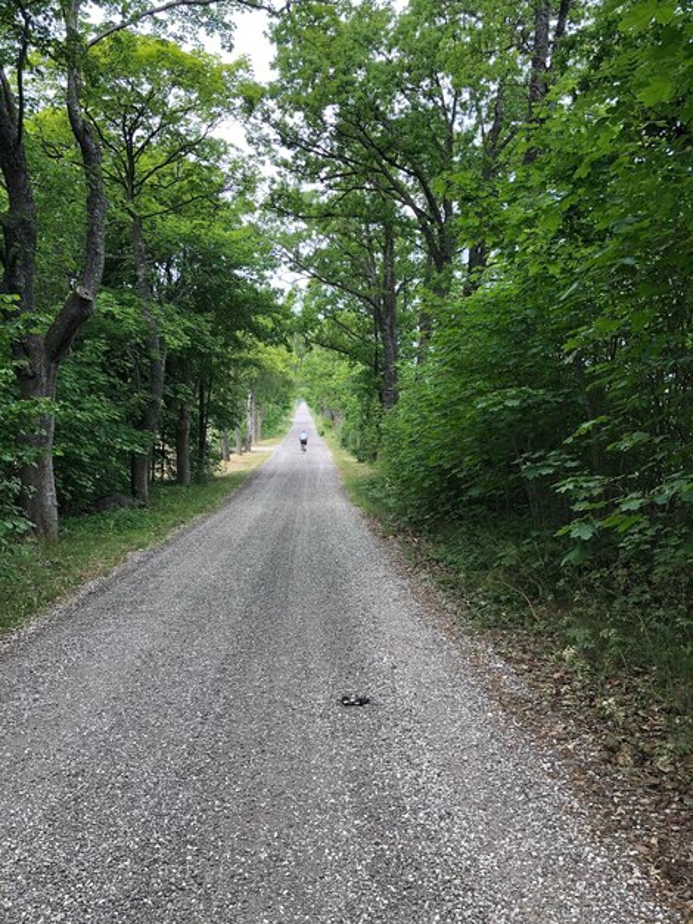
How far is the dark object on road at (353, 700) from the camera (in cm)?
389.4
